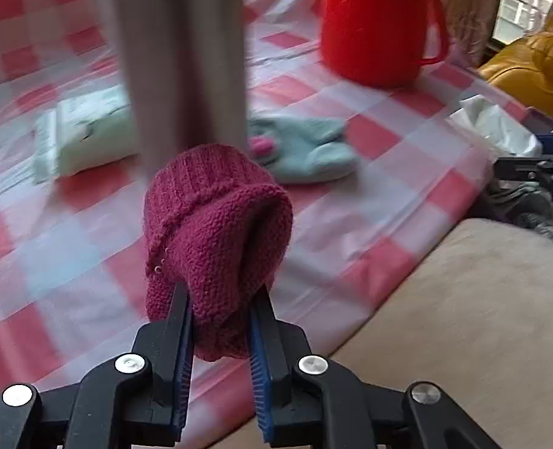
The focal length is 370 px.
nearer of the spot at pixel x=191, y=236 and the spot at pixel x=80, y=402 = spot at pixel x=80, y=402
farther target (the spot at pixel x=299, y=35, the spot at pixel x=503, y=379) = spot at pixel x=299, y=35
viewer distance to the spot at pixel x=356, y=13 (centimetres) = 35
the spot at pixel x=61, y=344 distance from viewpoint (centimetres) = 19
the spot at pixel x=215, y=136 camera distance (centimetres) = 17
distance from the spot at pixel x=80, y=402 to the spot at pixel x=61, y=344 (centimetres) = 17
